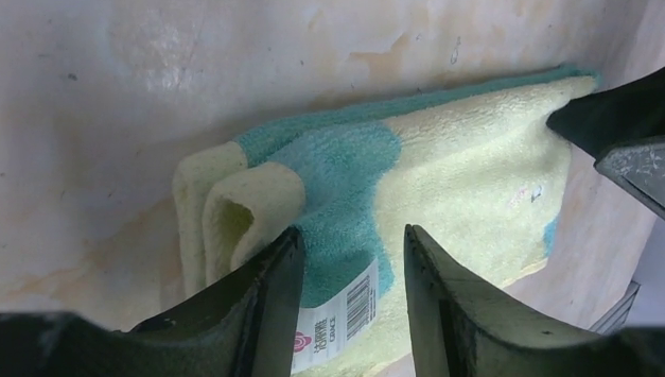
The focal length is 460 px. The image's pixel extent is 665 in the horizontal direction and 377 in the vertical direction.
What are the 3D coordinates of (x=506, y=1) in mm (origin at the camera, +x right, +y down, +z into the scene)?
(74, -79, 189)

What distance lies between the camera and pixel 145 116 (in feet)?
0.35

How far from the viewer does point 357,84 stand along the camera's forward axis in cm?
14.9

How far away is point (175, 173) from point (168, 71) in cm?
2.6

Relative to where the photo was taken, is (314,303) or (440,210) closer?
(314,303)

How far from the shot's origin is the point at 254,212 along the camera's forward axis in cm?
12.0

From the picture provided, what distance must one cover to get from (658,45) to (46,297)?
43.1cm

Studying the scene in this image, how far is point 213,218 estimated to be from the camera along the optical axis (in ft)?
0.39

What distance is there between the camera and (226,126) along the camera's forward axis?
0.12 meters

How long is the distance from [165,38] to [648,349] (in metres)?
0.10

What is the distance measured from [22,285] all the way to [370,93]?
4.34 inches

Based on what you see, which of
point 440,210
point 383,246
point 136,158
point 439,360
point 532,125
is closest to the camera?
point 439,360

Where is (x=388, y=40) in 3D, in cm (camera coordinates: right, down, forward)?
(1.9, -4.9, 15.2)

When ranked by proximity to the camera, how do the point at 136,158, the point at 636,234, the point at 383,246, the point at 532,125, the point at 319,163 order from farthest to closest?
1. the point at 636,234
2. the point at 532,125
3. the point at 383,246
4. the point at 319,163
5. the point at 136,158

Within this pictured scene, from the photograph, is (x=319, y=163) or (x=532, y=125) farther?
(x=532, y=125)

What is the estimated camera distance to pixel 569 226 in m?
0.36

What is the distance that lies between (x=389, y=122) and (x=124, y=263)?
9.0 centimetres

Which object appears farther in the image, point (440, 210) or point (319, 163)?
point (440, 210)

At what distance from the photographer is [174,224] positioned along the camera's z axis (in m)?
0.12

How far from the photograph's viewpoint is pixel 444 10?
16.5 cm

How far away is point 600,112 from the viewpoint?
250 mm

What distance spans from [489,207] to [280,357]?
14.8cm

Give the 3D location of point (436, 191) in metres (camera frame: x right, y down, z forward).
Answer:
(0.043, 0.001, 0.186)
